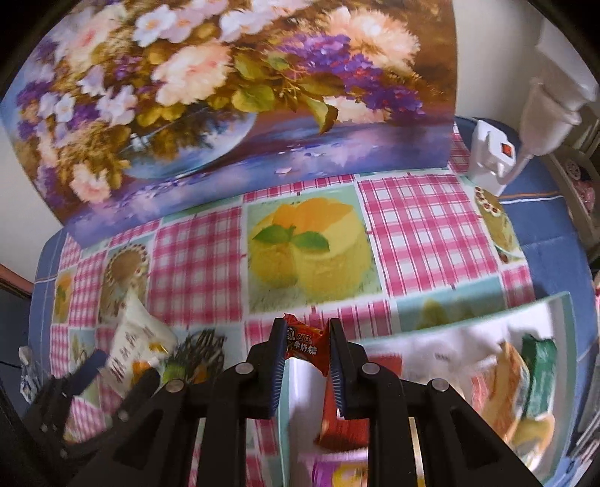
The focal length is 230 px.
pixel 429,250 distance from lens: 7.4 in
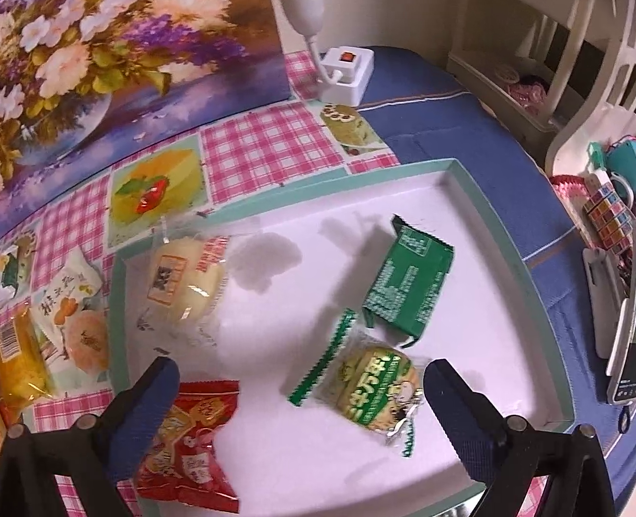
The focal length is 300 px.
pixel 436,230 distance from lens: 8.8 in
